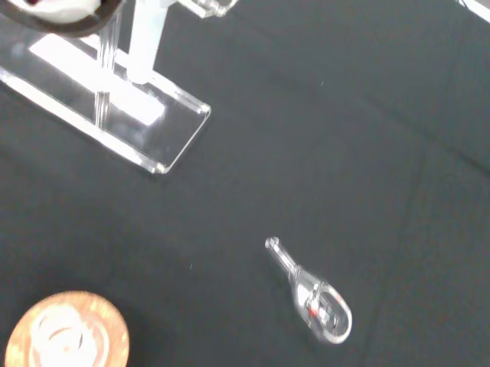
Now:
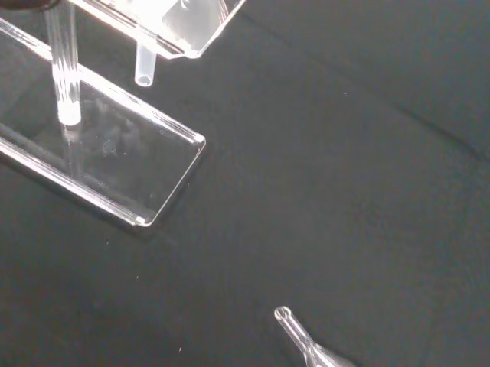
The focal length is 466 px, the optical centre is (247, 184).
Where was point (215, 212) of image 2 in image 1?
[218, 166]
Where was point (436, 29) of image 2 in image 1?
[400, 35]
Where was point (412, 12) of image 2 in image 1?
[380, 20]
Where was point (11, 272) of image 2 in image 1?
[59, 200]
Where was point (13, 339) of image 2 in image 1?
[61, 248]
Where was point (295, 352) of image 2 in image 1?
[281, 272]
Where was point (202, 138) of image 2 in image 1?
[207, 109]
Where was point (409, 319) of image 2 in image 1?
[373, 255]
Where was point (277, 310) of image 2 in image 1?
[267, 240]
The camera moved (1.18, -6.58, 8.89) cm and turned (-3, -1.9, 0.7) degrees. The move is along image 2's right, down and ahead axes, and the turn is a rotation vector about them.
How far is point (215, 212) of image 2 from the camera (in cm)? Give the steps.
In image 1: (218, 166)
Lens distortion: small
Without the rotation = (218, 166) rotated by (3, 1.9, -0.7) degrees = (233, 142)
Disparity in y = 142 - 212 = -70 px
Pixels from centre = 142 - 184 = -42 px
Depth = (focal length * move down - pixels from centre * move ahead) / disparity = (466 * (-6.58) - (-42) * 8.89) / (-70) = (-3066.28 - (-373.38)) / (-70) = -2692.9 / (-70) = 38.5 cm
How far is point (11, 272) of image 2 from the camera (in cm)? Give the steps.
In image 1: (59, 200)
Lens distortion: small
Without the rotation = (59, 200) rotated by (3, 1.9, -0.7) degrees = (77, 178)
Disparity in y = 178 - 272 = -94 px
Pixels from centre = 178 - 184 = -6 px
Depth = (focal length * move down - pixels from centre * move ahead) / disparity = (466 * (-6.58) - (-6) * 8.89) / (-94) = (-3066.28 - (-53.34)) / (-94) = -3012.94 / (-94) = 32.1 cm
